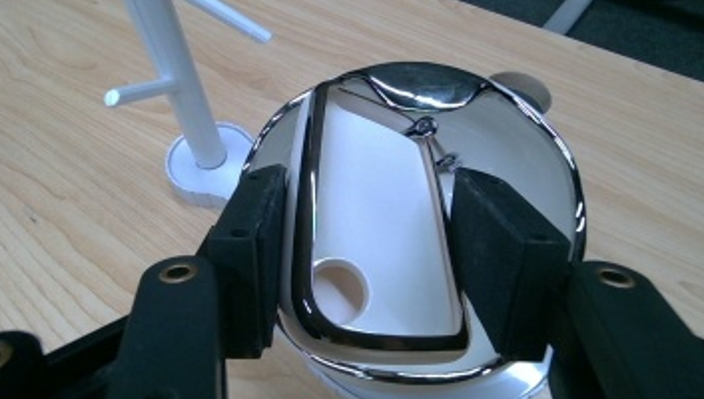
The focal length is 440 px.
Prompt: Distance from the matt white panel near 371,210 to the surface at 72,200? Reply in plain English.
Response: Estimated: 25.4 centimetres.

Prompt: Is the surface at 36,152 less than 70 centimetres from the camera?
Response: Yes.

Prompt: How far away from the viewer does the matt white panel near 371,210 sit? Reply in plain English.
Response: I'd say 10.2 centimetres.

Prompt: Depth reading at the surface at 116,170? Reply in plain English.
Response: I'd say 28.6 centimetres.

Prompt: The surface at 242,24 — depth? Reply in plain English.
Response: Estimated at 18.6 centimetres.

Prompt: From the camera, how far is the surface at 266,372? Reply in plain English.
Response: The camera is 21.8 centimetres from the surface at 266,372.

